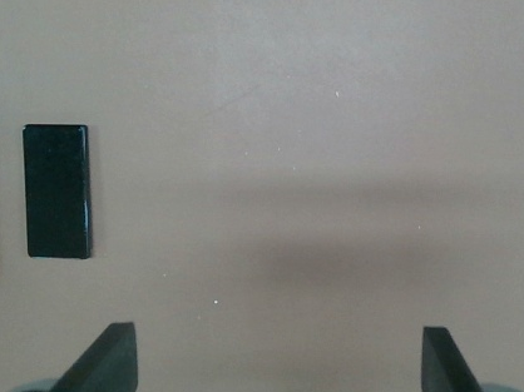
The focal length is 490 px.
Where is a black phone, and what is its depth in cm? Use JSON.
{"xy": [55, 147], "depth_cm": 55.0}
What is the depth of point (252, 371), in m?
0.586
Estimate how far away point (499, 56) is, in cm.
54.1
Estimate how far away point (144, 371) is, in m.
0.587
